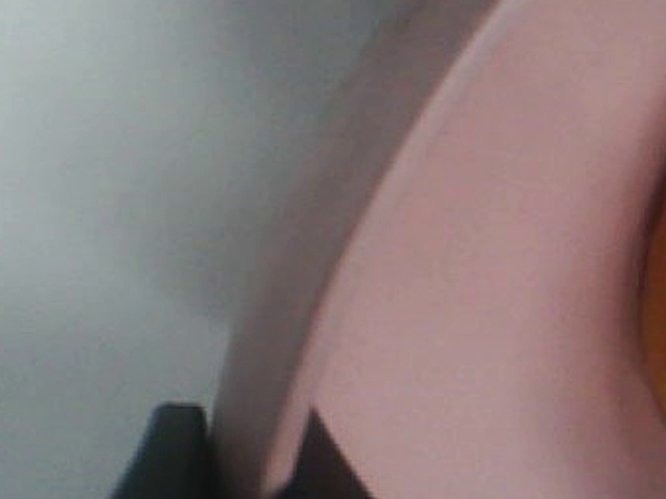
distance from the surface at [57, 315] to the surface at [167, 215]: 1.5 in.
3D dist the surface at [258, 389] to the surface at [590, 474]: 3.2 in.
closer one (the surface at [258, 389], the surface at [57, 315]): The surface at [258, 389].
the surface at [590, 474] observed depth: 6.4 in.
the surface at [169, 75] depth from viewpoint: 9.1 in.
camera-to-surface at [109, 250] distance: 9.3 in.
